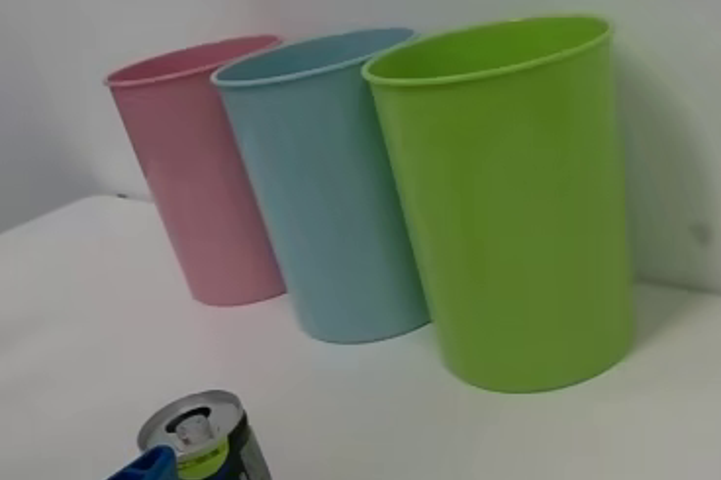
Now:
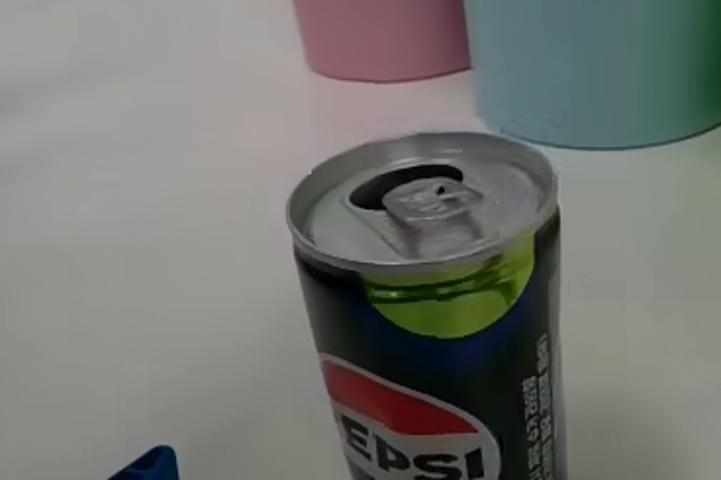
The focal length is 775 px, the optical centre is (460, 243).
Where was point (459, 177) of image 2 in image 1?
[208, 411]
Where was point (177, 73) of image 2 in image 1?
[99, 309]
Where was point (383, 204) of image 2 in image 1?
[176, 430]
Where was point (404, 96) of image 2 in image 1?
[252, 315]
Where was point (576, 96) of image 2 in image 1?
[343, 315]
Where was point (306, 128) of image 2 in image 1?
[186, 347]
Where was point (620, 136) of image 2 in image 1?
[374, 335]
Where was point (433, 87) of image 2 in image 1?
[272, 305]
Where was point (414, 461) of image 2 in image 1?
out of view
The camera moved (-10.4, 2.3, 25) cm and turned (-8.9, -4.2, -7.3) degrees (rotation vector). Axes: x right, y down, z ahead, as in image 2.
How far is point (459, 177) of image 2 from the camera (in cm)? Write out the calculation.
Match in image 1: (208, 411)
Lens distortion: small
Corrected for the turn = (208, 411) rotated by (8.9, 4.2, 7.3) degrees = (262, 258)
Disparity in x = 262 - 459 = -197 px
Pixels from centre = 262 - 460 = -198 px
Depth = (focal length * move right - pixels from centre * move ahead) / disparity = (775 * (-10.4) - (-198) * 25) / (-197) = (-8060 - (-4950)) / (-197) = -3110 / (-197) = 15.8 cm
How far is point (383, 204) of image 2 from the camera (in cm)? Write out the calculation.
Match in image 1: (176, 430)
Lens distortion: small
Corrected for the turn = (176, 430) rotated by (8.9, 4.2, 7.3) degrees = (231, 272)
Disparity in x = 231 - 383 = -152 px
Pixels from centre = 231 - 460 = -229 px
Depth = (focal length * move right - pixels from centre * move ahead) / disparity = (775 * (-10.4) - (-229) * 25) / (-152) = (-8060 - (-5725)) / (-152) = -2335 / (-152) = 15.4 cm
